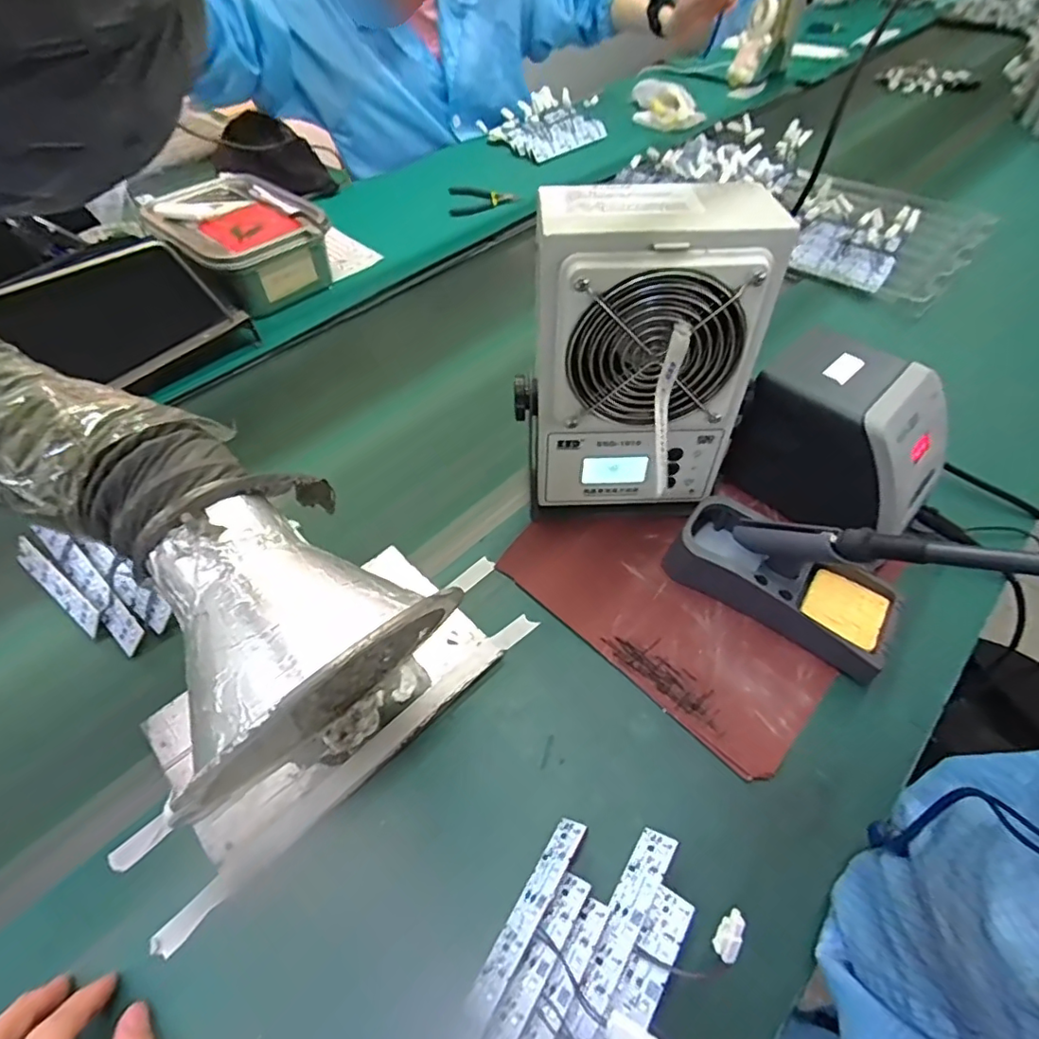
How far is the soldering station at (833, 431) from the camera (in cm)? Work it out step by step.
Opposite edges: (743, 403), (940, 475)
Actual size ≈ 17.4 cm
Size in the image = √((940 - 743)² + (475 - 403)²) = 210 px
Focal length ≈ 570 px
Depth = focal length · actual size / size in the image = 570 · 17.4 / 210 = 47.2 cm
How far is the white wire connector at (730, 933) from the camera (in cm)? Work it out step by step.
Opposite edges: (739, 909), (720, 961)
Actual size ≈ 2.8 cm
Size in the image = √((739 - 720)² + (961 - 909)²) = 55 px
Depth = focal length · actual size / size in the image = 570 · 2.8 / 55 = 29.0 cm
